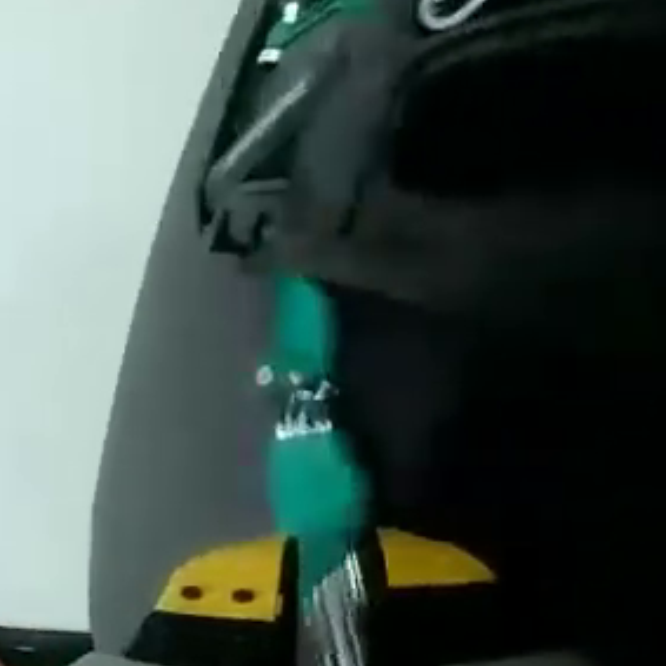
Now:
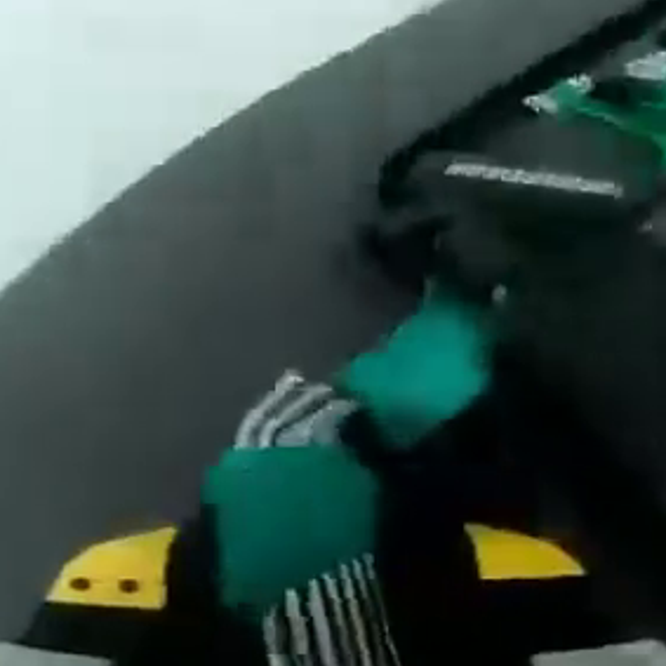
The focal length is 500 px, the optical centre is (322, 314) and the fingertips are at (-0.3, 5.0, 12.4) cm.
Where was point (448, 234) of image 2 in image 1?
[232, 216]
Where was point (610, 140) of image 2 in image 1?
[311, 36]
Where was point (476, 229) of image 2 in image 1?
[241, 199]
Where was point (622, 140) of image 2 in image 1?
[320, 26]
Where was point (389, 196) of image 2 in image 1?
[205, 222]
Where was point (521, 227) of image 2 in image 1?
[261, 172]
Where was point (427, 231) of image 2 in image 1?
[224, 226]
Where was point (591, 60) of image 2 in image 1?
out of view
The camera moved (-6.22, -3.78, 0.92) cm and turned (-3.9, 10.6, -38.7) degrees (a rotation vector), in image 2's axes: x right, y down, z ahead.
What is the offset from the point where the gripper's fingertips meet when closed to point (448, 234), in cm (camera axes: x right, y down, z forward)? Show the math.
In image 1: (232, 216)
Lens distortion: small
Corrected for the turn = (232, 216) rotated by (3.9, -10.6, 38.7) degrees = (236, 110)
Parallax in x = 236 - 448 = -212 px
Pixels from centre = 236 - 322 = -86 px
Depth = (focal length * move right - pixels from centre * move ahead) / parallax = (500 * (-6.22) - (-86) * 0.92) / (-212) = (-3110 - (-79.12)) / (-212) = -3030.88 / (-212) = 14.3 cm
Right of the camera = (x - centre x) * depth / focal length = (448 - 322) * 14.3 / 500 = 3.6 cm
Down from the camera = (y - centre y) * depth / focal length = (234 - 314) * 14.3 / 500 = -2.3 cm
Offset = (right, down, depth) - fingertips = (3.6, -2.3, 14.3) - (-0.3, 5.0, 12.4) = (3.9, -7.3, 1.9) cm
Would closing now pinch that exact spot? no
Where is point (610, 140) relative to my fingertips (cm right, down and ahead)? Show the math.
In image 1: (311, 36)
Lens distortion: too large to triangulate
Depth ≈ 14.0 cm
Right of the camera ≈ 9.7 cm
Down from the camera ≈ -5.9 cm
Offset = (right, down, depth) - fingertips = (9.7, -5.9, 14.0) - (-0.3, 5.0, 12.4) = (10.0, -10.9, 1.6) cm
Would closing now pinch that exact spot? no
